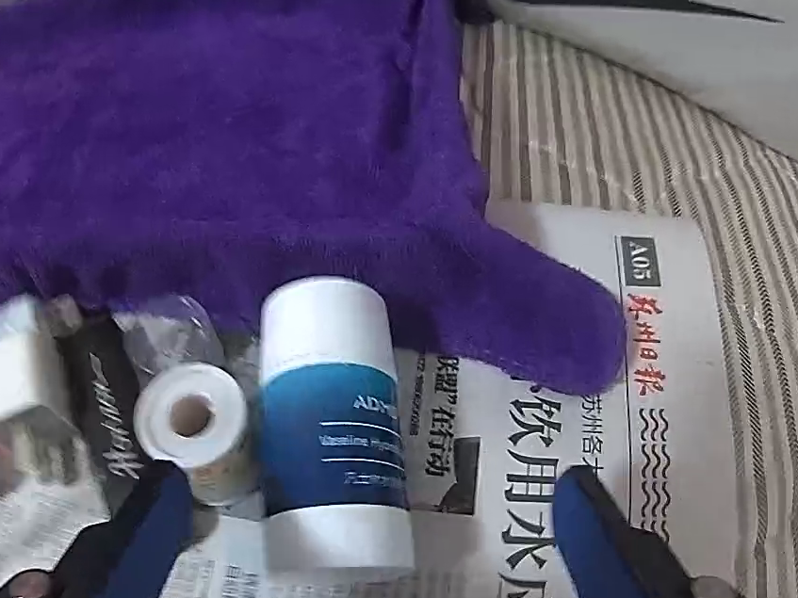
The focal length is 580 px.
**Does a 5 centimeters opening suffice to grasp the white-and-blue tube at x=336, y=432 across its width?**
yes

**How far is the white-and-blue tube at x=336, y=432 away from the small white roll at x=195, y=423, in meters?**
I'd say 0.041 meters.

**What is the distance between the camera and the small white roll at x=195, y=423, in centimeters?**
Maybe 14.6 centimeters.

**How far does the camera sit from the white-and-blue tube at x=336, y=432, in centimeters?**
Looks like 13.0 centimeters.

